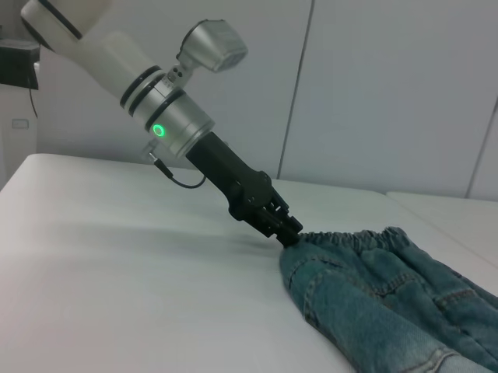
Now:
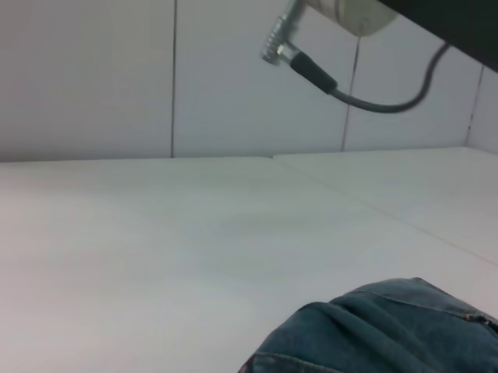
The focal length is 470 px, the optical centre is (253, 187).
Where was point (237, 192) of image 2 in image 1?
[343, 228]
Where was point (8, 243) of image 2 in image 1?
[105, 247]
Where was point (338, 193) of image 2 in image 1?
[462, 249]
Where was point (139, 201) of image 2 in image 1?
[239, 222]
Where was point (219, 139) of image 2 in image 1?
[330, 166]
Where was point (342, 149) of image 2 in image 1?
[466, 196]
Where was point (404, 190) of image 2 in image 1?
out of view
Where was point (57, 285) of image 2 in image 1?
[143, 304]
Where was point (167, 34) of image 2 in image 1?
[294, 52]
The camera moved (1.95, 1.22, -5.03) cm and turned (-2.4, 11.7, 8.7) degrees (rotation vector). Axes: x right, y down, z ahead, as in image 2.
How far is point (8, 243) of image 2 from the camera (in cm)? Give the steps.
In image 1: (105, 247)
Lens distortion: small
Without the rotation = (105, 247) rotated by (2.4, -11.7, -8.7) degrees = (3, 263)
Disparity in y = 263 - 243 = 20 px
Pixels from centre = 263 - 187 = 76 px
Depth = (focal length * move down - pixels from centre * move ahead) / disparity = (470 * 1.22 - 76 * (-5.03)) / 20 = (573.4 - (-382.28)) / 20 = 955.68 / 20 = 47.8 cm
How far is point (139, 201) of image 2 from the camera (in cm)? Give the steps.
In image 1: (239, 222)
Lens distortion: small
Without the rotation = (239, 222) rotated by (2.4, -11.7, -8.7) degrees = (146, 212)
Disparity in y = 212 - 201 = 11 px
Pixels from centre = 212 - 187 = 25 px
Depth = (focal length * move down - pixels from centre * move ahead) / disparity = (470 * 1.22 - 25 * (-5.03)) / 11 = (573.4 - (-125.75)) / 11 = 699.15 / 11 = 63.6 cm
